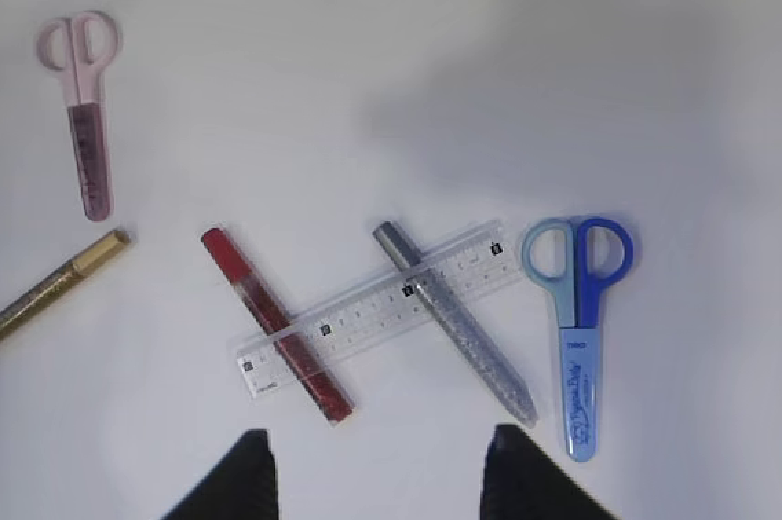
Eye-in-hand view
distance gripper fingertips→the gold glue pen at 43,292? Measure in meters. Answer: About 0.356 meters straight-line.
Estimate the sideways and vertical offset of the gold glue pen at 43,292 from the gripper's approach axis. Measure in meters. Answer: Aligning the claw with the gold glue pen at 43,292 in the tool frame takes 0.196 meters to the left and 0.090 meters down.
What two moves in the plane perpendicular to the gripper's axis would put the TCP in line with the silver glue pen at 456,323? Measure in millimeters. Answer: You'd move 45 millimeters to the right and 81 millimeters down.
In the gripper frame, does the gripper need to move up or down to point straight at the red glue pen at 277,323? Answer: In the gripper frame, the vertical direction toward the red glue pen at 277,323 is down.
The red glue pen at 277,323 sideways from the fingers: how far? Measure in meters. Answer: Looks like 0.051 meters to the left.
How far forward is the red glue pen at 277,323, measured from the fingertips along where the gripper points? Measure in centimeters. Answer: 23.8 centimeters.
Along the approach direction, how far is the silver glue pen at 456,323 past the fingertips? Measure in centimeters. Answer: Around 21.4 centimeters forward.
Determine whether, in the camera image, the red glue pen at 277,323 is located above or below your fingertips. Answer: The red glue pen at 277,323 appears above the fingertips in the camera image.
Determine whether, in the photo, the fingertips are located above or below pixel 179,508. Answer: The fingertips appear above pixel 179,508 in the photo.
